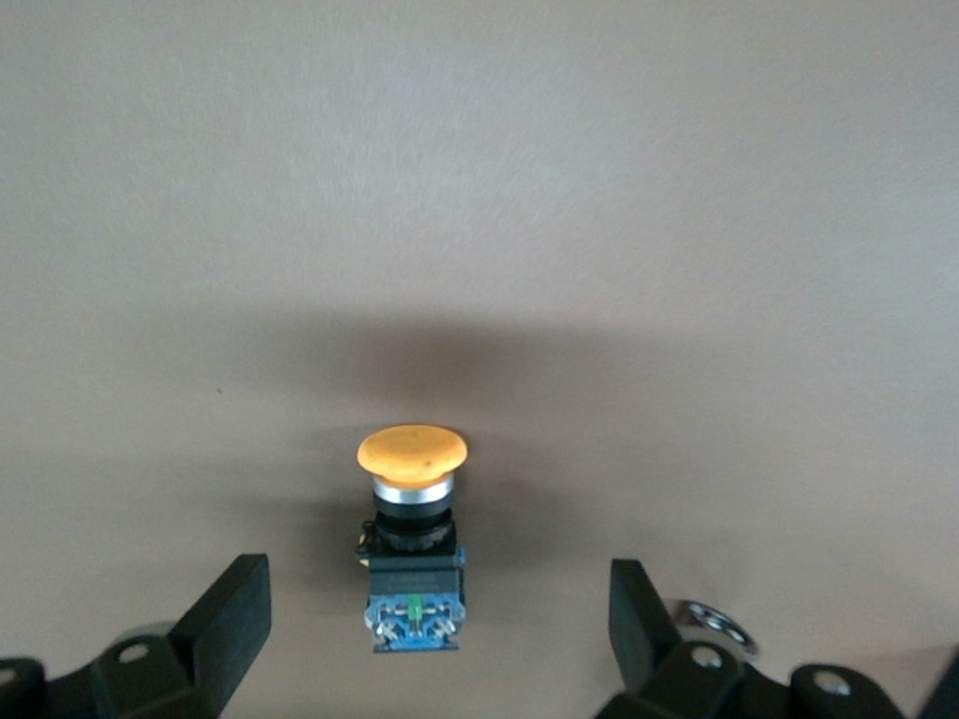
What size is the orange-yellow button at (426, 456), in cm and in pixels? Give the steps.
True size ~ 3.8 cm
Edge pixels: (357, 456), (466, 456)
Size in pixels = 466 - 357 = 109 px
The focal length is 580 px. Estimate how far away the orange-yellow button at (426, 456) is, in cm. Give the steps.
Depth = focal length * true size / size in pixels = 580 * 3.8 / 109 = 20.2 cm
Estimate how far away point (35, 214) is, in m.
0.203
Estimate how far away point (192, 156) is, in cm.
20.2
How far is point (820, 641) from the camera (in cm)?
25.5
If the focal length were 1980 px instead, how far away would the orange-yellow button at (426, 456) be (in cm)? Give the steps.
Depth = focal length * true size / size in pixels = 1980 * 3.8 / 109 = 69.0 cm
